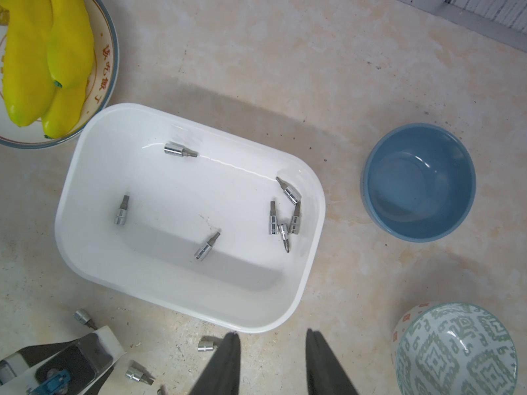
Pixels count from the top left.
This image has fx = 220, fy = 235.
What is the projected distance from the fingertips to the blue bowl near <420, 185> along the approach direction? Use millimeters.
Still 190 millimeters.
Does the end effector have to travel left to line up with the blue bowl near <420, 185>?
No.
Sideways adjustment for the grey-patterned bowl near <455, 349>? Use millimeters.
From here, 208 millimeters right.
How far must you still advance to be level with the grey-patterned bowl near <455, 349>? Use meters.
Still 0.099 meters.
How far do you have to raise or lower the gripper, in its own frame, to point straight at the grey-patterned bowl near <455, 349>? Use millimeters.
Move the gripper 164 millimeters down.
